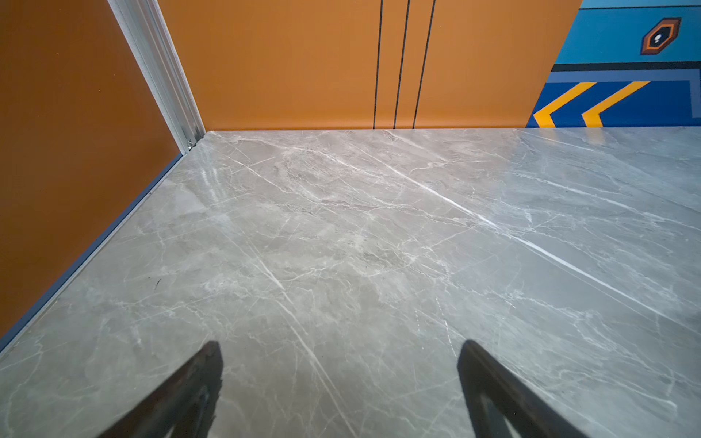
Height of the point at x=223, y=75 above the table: 0.072 metres
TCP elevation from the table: 0.079 metres
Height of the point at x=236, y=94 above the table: 0.043 metres
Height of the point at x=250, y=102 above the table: 0.029 metres
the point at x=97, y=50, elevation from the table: 0.126 metres
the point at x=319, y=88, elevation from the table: 0.048 metres
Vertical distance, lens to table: 0.180 metres
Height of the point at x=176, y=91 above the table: 0.056 metres
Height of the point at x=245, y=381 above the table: 0.000 metres
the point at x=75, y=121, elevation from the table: 0.074 metres
